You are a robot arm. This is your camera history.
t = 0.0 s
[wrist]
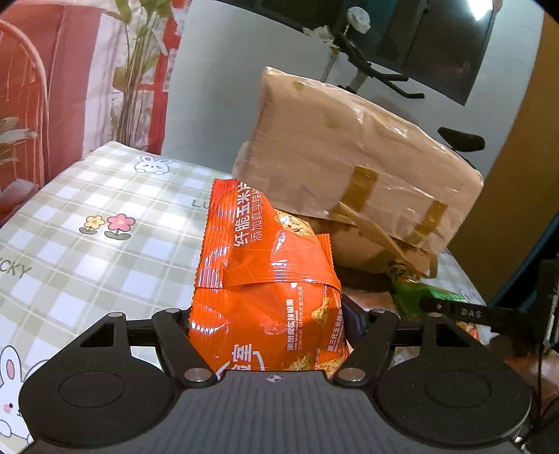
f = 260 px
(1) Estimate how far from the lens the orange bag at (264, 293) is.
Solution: About 108 mm
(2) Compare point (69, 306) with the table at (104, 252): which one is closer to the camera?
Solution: Point (69, 306)
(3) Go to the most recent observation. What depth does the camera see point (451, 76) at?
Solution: About 1022 mm
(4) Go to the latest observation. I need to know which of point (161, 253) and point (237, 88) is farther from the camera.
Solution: Point (237, 88)
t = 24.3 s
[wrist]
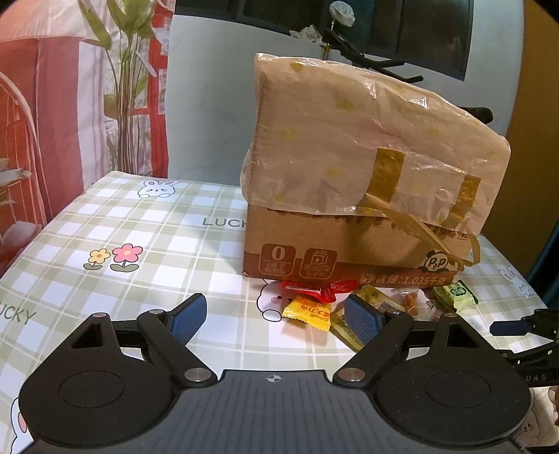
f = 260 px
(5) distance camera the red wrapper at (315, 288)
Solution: About 272 mm
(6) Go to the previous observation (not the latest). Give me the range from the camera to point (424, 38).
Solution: About 1081 mm
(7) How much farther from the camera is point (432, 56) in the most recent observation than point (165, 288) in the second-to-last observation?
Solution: 755 mm
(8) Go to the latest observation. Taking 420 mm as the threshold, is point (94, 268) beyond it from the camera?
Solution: No
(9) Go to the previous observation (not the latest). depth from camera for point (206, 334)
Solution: About 99 mm
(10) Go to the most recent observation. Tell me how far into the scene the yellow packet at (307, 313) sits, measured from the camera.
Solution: About 235 mm
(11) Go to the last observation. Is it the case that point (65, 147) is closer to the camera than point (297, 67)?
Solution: No
